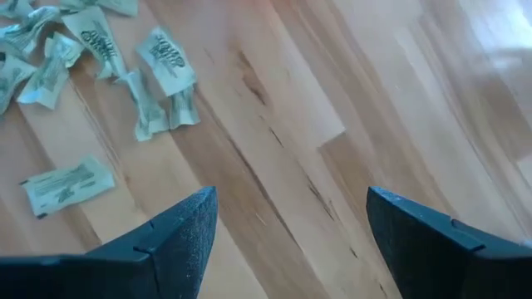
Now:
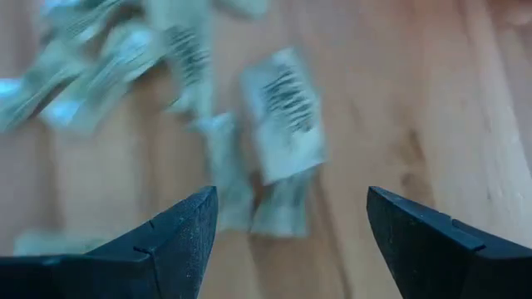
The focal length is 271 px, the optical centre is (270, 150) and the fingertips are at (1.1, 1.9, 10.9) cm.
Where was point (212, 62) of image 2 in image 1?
[116, 45]
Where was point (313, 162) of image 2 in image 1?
[191, 82]
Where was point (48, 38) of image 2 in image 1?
[1, 56]
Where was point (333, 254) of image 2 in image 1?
[220, 129]
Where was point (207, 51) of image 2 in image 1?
[110, 39]
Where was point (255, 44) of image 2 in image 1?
[138, 28]
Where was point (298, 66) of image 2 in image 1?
[166, 34]
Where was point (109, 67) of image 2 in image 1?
[52, 64]
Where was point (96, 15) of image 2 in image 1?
[32, 34]
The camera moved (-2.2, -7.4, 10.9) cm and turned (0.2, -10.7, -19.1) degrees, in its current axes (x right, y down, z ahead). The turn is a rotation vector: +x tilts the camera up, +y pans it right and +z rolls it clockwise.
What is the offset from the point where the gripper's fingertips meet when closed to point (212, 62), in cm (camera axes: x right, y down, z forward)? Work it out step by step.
Same point in image 1: (116, 45)
Lens distortion: small
Without the rotation = (116, 45) rotated by (-0.2, 10.7, 19.1) degrees = (215, 20)
Shift in y = 20 − 62 = -42 px
Pixels from centre = 20 − 150 = -130 px
Depth = (focal length × move down − pixels from centre × move ahead) / shift = (271 × (-7.4) − (-130) × 10.9) / (-42) = (-2005.4 − (-1417)) / (-42) = -588.4 / (-42) = 14.0 cm
Right of the camera = (x − centre x) × depth / focal length = (212 − 270) × 14.0 / 271 = -3.0 cm
Down from the camera = (y − centre y) × depth / focal length = (62 − 150) × 14.0 / 271 = -4.5 cm
Offset = (right, down, depth) − fingertips = (-3.0, -4.5, 14.0) − (1.1, 1.9, 10.9) = (-4.1, -6.4, 3.1) cm
Between the fingers? no
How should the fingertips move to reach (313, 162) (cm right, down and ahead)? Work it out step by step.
Same point in image 1: (191, 82)
Lens distortion: small
Without the rotation = (191, 82) rotated by (-0.2, 10.7, 19.1) degrees = (268, 72)
Shift in y = 72 − 162 = -90 px
Pixels from centre = 72 − 150 = -78 px
Depth = (focal length × move down − pixels from centre × move ahead) / shift = (271 × (-7.4) − (-78) × 10.9) / (-90) = (-2005.4 − (-850.2)) / (-90) = -1155.2 / (-90) = 12.8 cm
Right of the camera = (x − centre x) × depth / focal length = (313 − 270) × 12.8 / 271 = 2.0 cm
Down from the camera = (y − centre y) × depth / focal length = (162 − 150) × 12.8 / 271 = 0.6 cm
Offset = (right, down, depth) − fingertips = (2.0, 0.6, 12.8) − (1.1, 1.9, 10.9) = (0.9, -1.3, 1.9) cm
Between the fingers? no
